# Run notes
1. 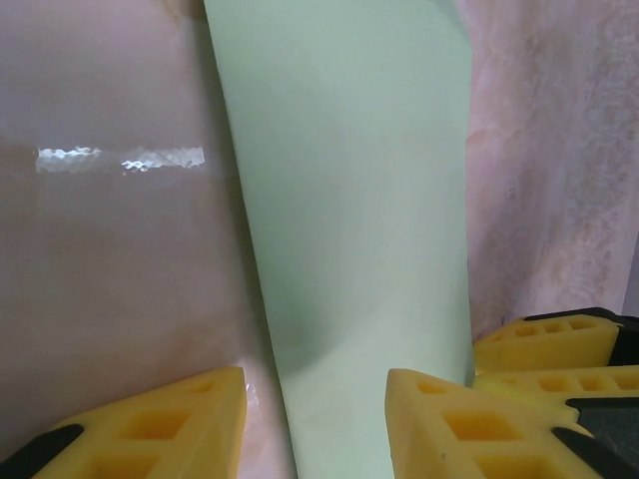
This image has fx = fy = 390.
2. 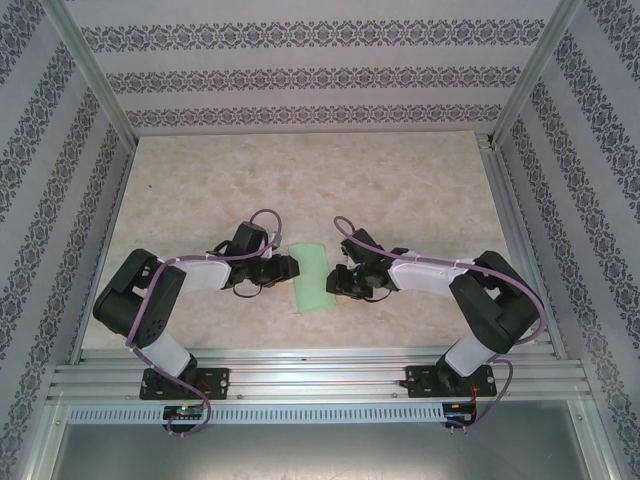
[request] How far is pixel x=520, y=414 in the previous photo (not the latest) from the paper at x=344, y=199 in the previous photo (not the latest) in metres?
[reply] about 0.065m
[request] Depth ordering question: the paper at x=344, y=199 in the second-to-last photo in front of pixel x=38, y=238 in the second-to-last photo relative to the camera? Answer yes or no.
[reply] no
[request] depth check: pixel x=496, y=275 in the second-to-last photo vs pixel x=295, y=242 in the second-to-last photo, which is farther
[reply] pixel x=496, y=275 in the second-to-last photo
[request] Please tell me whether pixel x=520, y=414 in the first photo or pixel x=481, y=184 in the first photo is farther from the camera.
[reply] pixel x=481, y=184 in the first photo
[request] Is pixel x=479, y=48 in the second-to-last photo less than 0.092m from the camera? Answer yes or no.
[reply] no
